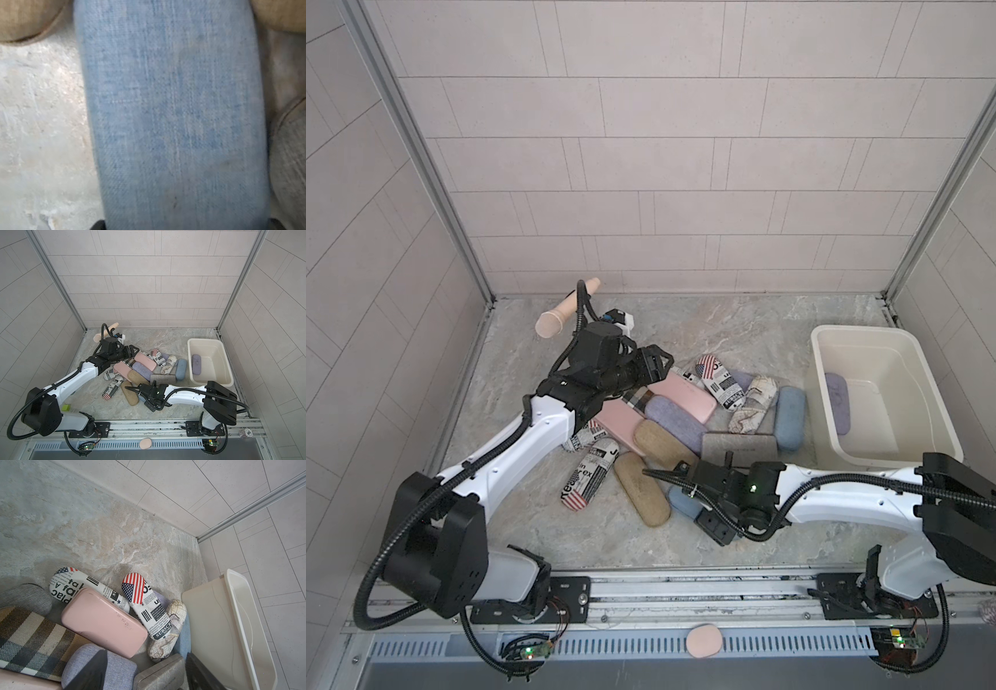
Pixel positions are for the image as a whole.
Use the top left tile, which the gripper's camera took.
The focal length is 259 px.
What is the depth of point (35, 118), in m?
0.110
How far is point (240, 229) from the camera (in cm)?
8.9
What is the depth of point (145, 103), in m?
0.081
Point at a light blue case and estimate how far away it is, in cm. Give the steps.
Position in the image: (169, 78)
Opposite edges: (90, 129), (264, 109)
Size in the image = sqrt((264 - 90)^2 + (129 - 109)^2) = 175 px
Actual size: about 5.9 cm
Distance = focal length * actual size / size in the image = 259 * 5.9 / 175 = 8.7 cm
